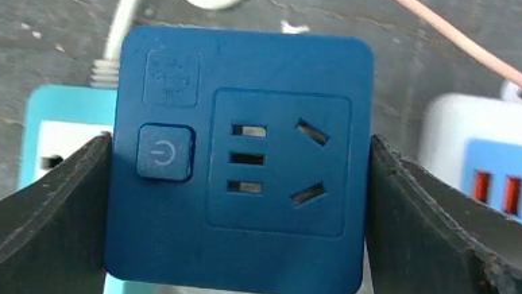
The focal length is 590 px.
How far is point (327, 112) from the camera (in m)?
0.128
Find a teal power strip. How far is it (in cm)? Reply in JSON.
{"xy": [70, 107], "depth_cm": 22.7}
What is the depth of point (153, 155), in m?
0.128
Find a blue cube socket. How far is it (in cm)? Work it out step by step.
Position in the image: (242, 126)
Endpoints: (231, 289), (251, 32)
Apparent span = sqrt((251 - 231)^2 + (289 - 32)^2) = 258 px
Real span ≈ 5.6 cm
Distance = focal length * real span / apparent span = 590 * 5.6 / 258 = 12.8 cm
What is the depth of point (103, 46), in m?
0.260
